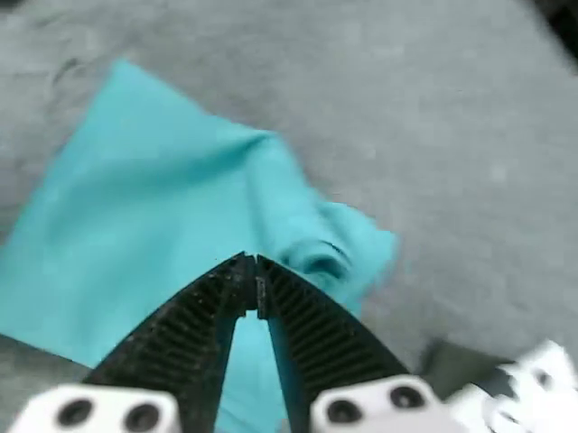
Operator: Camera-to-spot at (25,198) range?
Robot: 216 millimeters
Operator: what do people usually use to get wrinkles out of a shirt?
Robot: an iron or a steamer
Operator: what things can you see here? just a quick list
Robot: teal cloth, gripper fingers, grey surface, black and white patterned item
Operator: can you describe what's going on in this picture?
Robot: a gripper with two dark fingers is reaching over a piece of teal fabric that's partly folded and crumpled on a grey surface. there's a black and white patterned item in the lower right corner. the image is a bit blurry.
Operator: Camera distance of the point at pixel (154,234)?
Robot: 226 millimeters
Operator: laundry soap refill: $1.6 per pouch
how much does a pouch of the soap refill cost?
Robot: a pouch of the soap refill costs $1.6.
